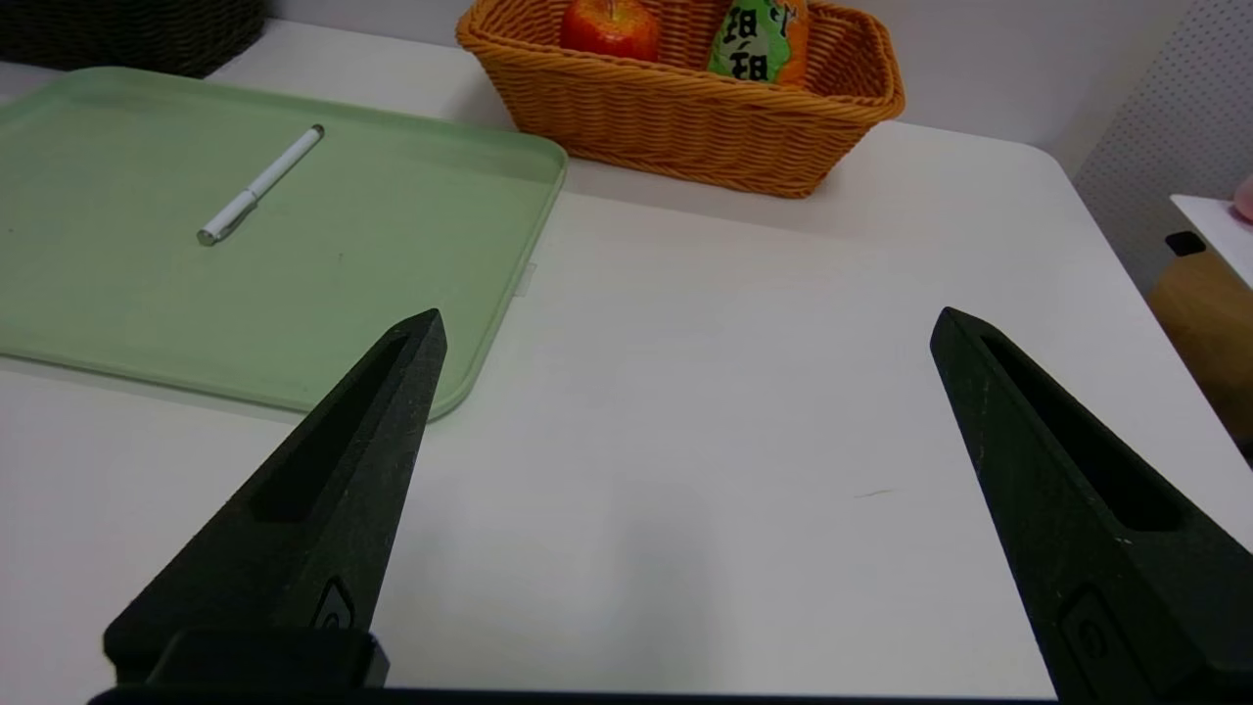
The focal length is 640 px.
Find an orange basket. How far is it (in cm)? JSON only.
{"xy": [663, 118], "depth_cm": 42.4}
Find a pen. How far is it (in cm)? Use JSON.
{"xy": [228, 218], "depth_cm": 36.8}
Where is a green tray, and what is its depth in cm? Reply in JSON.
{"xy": [389, 233], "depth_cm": 38.5}
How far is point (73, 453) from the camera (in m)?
0.263
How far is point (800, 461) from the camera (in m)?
0.301
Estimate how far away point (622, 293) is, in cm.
37.3
